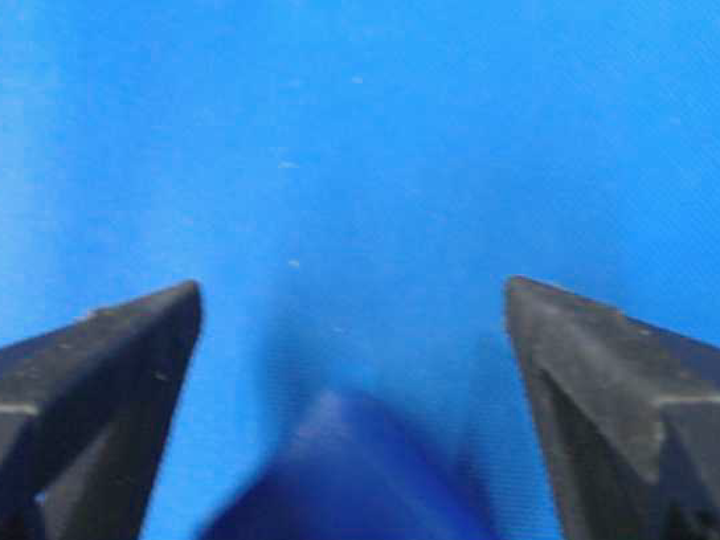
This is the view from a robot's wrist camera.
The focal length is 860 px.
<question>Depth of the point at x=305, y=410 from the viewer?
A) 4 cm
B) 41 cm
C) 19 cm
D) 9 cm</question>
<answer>C</answer>
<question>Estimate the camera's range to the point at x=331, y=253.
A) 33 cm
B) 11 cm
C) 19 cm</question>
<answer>C</answer>
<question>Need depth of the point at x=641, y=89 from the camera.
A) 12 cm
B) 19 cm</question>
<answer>B</answer>
